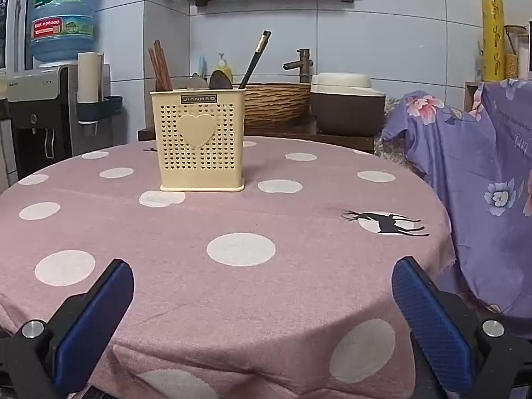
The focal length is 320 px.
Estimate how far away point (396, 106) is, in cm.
94.1
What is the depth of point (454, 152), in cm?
82.1
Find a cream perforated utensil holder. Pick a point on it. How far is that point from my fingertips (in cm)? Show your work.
Where the fingertips would meet: at (265, 258), depth ≈ 12.9 cm
Cream perforated utensil holder: at (198, 126), depth ≈ 46.2 cm
Forward = object depth − fingertip depth = 46.2 − 12.9 = 33.3 cm
Right of the fingertips ≈ -9.4 cm
Down from the fingertips ≈ -9.8 cm
Total distance = √(forward² + right² + down²) = √(33.3² + (-9.4)² + (-9.8)²) = 36.0 cm
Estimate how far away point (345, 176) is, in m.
0.568
